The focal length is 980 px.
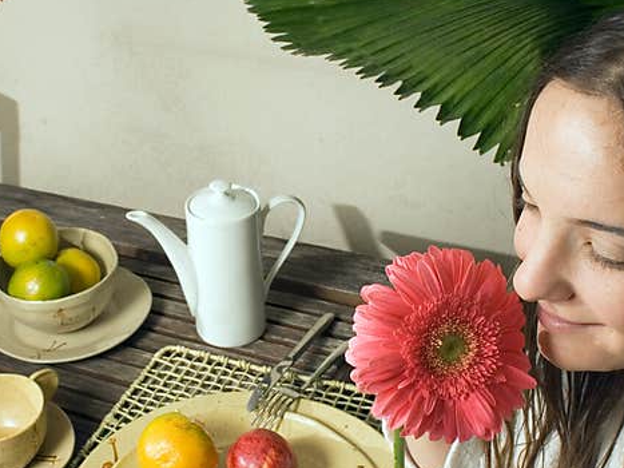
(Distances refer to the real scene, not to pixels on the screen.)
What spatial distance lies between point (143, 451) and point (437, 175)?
0.84 m

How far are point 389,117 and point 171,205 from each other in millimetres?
481

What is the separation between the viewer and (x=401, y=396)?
0.63 meters

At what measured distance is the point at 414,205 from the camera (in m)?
1.71

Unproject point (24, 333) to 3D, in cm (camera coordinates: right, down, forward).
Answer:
(-37, 13, 125)

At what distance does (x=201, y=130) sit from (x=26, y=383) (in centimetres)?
79

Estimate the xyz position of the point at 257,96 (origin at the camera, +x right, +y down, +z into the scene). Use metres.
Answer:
(-0.10, -0.23, 1.70)

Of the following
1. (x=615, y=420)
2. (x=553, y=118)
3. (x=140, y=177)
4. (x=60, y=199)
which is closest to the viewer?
(x=553, y=118)

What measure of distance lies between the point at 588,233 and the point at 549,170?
0.17ft

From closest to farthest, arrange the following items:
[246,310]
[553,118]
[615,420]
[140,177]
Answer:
[553,118] → [615,420] → [246,310] → [140,177]

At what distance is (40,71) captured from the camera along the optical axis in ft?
5.98

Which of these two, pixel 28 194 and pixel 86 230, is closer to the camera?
pixel 86 230

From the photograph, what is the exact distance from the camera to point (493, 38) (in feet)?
3.42

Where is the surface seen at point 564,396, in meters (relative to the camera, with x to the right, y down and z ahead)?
(0.25, 0.16, 0.98)

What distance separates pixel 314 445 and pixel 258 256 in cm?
27

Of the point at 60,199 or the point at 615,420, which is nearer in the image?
the point at 615,420

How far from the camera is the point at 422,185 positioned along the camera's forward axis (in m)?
1.68

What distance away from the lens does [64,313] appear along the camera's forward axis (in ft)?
3.99

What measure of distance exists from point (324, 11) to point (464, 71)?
0.56ft

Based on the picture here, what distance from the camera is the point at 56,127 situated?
73.7 inches

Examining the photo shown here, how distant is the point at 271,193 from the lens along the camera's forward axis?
179 cm

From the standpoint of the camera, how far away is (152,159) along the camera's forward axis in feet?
6.03
